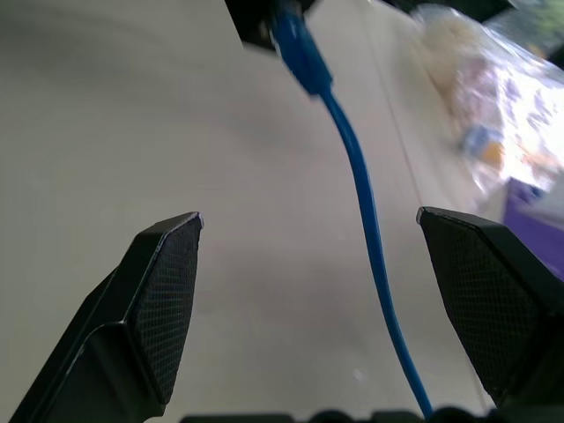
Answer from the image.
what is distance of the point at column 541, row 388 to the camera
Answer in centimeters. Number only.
6.0
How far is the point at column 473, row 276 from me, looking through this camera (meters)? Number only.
0.075
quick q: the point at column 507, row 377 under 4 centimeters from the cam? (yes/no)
No.
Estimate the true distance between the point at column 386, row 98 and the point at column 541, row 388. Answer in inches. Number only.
16.6
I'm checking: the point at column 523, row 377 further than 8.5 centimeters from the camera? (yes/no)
No.
